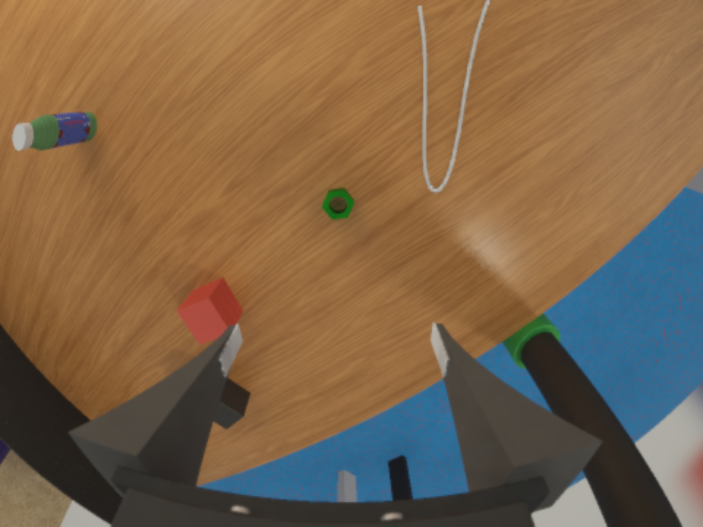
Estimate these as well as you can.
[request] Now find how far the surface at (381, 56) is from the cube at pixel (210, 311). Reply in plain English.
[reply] They're about 35.7 centimetres apart.
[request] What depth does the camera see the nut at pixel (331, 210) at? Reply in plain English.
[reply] I'd estimate 36.8 centimetres.
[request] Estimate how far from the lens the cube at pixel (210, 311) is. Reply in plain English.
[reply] Its depth is about 37.0 centimetres.
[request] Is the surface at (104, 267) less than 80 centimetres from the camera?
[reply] Yes.
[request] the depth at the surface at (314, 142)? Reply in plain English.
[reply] Roughly 34.8 centimetres from the viewpoint.
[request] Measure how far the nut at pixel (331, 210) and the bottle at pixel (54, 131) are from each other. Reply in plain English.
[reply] I'd say 35.7 centimetres.
